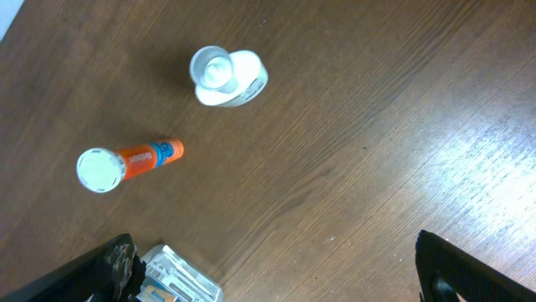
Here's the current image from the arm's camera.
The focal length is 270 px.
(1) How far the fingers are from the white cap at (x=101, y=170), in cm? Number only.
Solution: 16.8
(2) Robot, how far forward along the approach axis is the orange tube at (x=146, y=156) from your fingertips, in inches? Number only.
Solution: 6.0
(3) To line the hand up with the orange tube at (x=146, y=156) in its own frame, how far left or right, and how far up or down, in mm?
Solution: left 112, down 38
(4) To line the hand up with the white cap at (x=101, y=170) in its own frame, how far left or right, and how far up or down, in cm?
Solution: left 12.6, down 2.9
